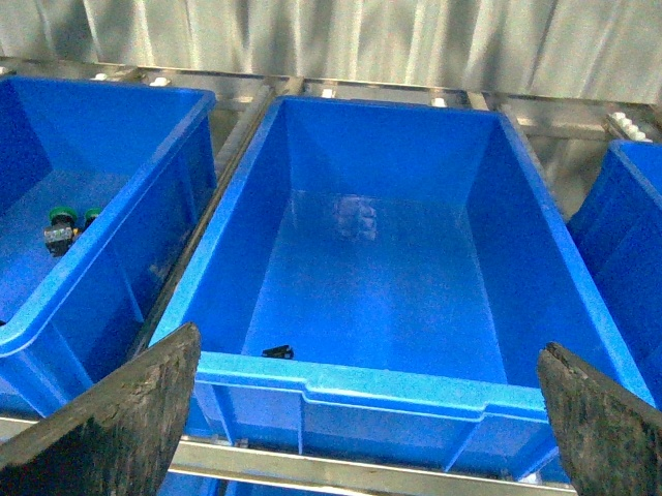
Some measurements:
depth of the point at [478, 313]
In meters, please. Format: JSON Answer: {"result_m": 0.551}
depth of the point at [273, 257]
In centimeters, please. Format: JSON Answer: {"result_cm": 62.4}
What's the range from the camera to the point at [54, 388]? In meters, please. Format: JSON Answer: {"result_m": 0.342}
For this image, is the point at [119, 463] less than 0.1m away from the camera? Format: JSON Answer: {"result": true}
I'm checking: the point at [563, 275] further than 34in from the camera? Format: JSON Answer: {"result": false}
